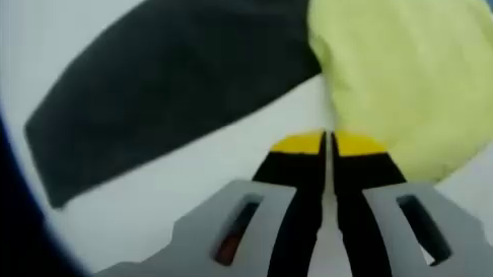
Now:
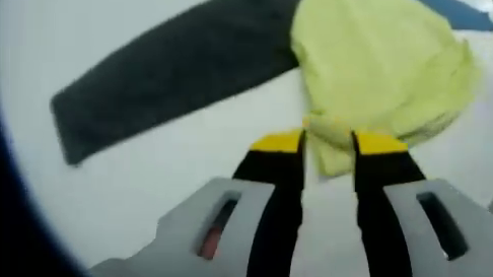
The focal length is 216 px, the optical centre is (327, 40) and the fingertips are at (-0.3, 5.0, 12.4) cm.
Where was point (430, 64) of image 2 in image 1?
[475, 58]
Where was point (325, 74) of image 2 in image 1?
[354, 81]
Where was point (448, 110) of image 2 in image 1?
out of view
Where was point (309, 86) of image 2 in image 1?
[338, 105]
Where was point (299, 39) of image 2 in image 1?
[320, 28]
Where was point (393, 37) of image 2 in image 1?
[435, 22]
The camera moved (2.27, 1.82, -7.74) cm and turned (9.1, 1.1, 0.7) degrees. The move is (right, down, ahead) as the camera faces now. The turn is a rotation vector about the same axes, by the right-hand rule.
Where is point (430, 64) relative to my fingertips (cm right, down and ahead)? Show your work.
Match in image 1: (475, 58)
Lens distortion: too large to triangulate
Depth ≈ 29.5 cm
Right of the camera ≈ 15.4 cm
Down from the camera ≈ 3.6 cm
From the fingertips = (right, down, depth) - fingertips = (15.4, 3.6, 29.5) - (-0.3, 5.0, 12.4) = (15.7, -1.4, 17.1) cm
Between the fingers? no
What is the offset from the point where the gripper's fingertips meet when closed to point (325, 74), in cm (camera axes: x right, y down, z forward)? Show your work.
Match in image 1: (354, 81)
Lens distortion: small
With the camera's turn undone = (354, 81) rotated by (-9.1, -1.1, -0.7) degrees = (352, 117)
Disparity in y = 117 - 74 = 43 px
Pixels from centre = 117 - 40 = 77 px
Depth = (focal length × move down - pixels from centre × move ahead) / disparity = (216 × 1.82 - 77 × (-7.74)) / 43 = (393.12 - (-595.98)) / 43 = 989.1 / 43 = 23.0 cm
Right of the camera = (x - centre x) × depth / focal length = (325 - 327) × 23.0 / 216 = -0.2 cm
Down from the camera = (y - centre y) × depth / focal length = (74 - 40) × 23.0 / 216 = 3.6 cm
From the fingertips = (right, down, depth) - fingertips = (-0.2, 3.6, 23.0) - (-0.3, 5.0, 12.4) = (0.1, -1.4, 10.6) cm
Between the fingers? no
